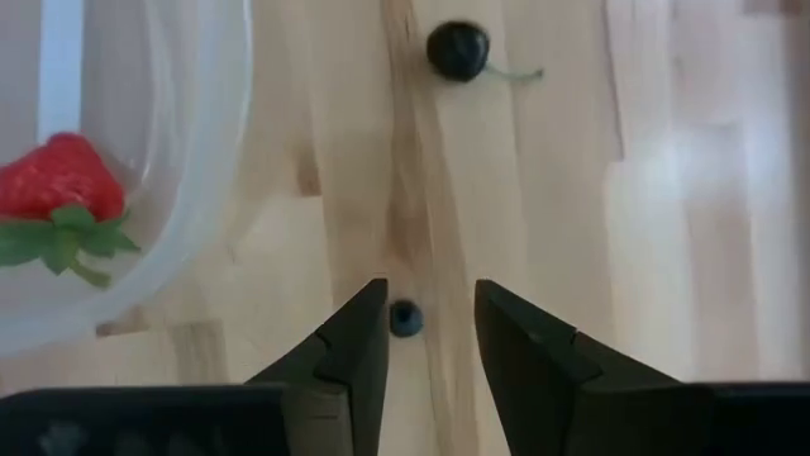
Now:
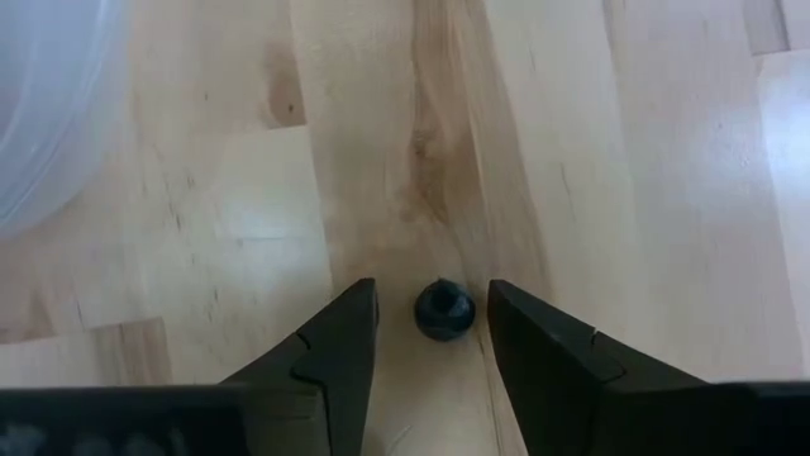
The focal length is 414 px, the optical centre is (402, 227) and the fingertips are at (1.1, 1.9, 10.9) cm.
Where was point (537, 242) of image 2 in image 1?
[463, 277]
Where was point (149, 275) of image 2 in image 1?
[213, 289]
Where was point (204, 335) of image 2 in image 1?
[250, 335]
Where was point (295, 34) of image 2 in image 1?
[315, 137]
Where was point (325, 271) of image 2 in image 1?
[329, 290]
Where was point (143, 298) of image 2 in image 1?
[208, 304]
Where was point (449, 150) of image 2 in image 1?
[412, 216]
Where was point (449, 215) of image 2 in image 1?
[410, 257]
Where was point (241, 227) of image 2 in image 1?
[274, 261]
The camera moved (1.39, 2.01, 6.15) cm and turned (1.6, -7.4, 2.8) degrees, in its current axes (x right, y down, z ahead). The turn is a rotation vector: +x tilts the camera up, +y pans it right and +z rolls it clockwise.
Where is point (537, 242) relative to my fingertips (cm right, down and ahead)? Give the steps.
In image 1: (463, 277)
Lens distortion: small
With the camera's turn undone = (463, 277) rotated by (-1.6, 7.4, -2.8) degrees = (522, 286)
Parallax in y = 286 - 242 = 44 px
Pixels from centre = 286 - 227 = 59 px
Depth = (focal length * move down - pixels from centre * move ahead) / parallax = (414 * 2.01 - 59 * 6.15) / 44 = (832.14 - 362.85) / 44 = 469.29 / 44 = 10.7 cm
Right of the camera = (x - centre x) * depth / focal length = (537 - 402) * 10.7 / 414 = 3.5 cm
Down from the camera = (y - centre y) * depth / focal length = (242 - 227) * 10.7 / 414 = 0.4 cm
Offset = (right, down, depth) - fingertips = (3.5, 0.4, 10.7) - (1.1, 1.9, 10.9) = (2.4, -1.5, -0.2) cm
If I closed now, would that point be between the fingertips? maybe
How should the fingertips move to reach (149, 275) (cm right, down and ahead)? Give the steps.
In image 1: (213, 289)
Lens distortion: small
With the camera's turn undone = (213, 289) rotated by (-1.6, 7.4, -2.8) degrees = (277, 305)
Parallax in x = 277 - 149 = 128 px
Pixels from centre = 277 - 402 = -125 px
Depth = (focal length * move right - pixels from centre * move ahead) / parallax = (414 * 1.39 - (-125) * 6.15) / 128 = (575.46 - (-768.75)) / 128 = 1344.21 / 128 = 10.5 cm
Right of the camera = (x - centre x) * depth / focal length = (149 - 402) * 10.5 / 414 = -6.4 cm
Down from the camera = (y - centre y) * depth / focal length = (275 - 227) * 10.5 / 414 = 1.2 cm
Offset = (right, down, depth) - fingertips = (-6.4, 1.2, 10.5) - (1.1, 1.9, 10.9) = (-7.5, -0.7, -0.4) cm
If I closed now, would that point be between the fingertips? no
